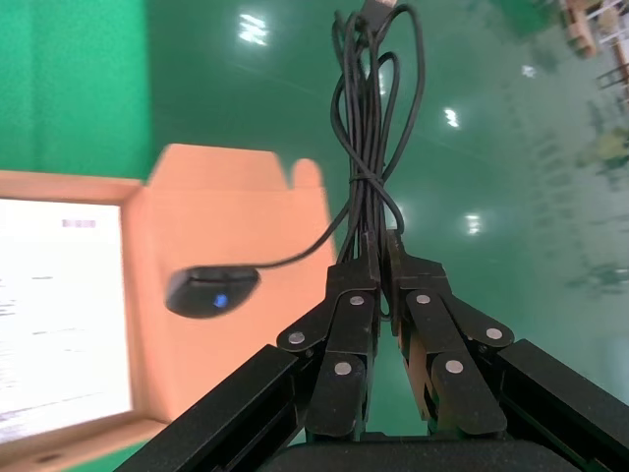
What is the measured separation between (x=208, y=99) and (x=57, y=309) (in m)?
0.319

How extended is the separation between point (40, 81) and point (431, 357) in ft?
1.673

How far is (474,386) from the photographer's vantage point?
0.260ft

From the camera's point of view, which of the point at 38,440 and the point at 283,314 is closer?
the point at 38,440

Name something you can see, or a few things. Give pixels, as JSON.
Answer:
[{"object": "mouse", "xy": [212, 289]}]

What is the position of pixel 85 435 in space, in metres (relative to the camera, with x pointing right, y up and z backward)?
(-0.209, -0.183, -0.409)

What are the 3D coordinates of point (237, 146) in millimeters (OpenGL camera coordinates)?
(-104, 124, -603)

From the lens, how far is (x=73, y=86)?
0.479 meters

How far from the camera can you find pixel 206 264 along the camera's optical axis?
48.4 cm

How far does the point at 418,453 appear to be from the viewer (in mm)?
64

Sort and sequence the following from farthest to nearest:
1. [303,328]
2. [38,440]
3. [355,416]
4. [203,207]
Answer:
[203,207], [38,440], [303,328], [355,416]

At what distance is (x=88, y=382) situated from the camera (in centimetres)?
42.2

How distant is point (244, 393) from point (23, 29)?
52.7 centimetres

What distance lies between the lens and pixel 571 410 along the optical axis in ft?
0.244

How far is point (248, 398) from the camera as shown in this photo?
0.274 ft

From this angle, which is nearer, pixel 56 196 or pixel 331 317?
pixel 331 317

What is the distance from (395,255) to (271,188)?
431mm

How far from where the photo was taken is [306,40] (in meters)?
0.757
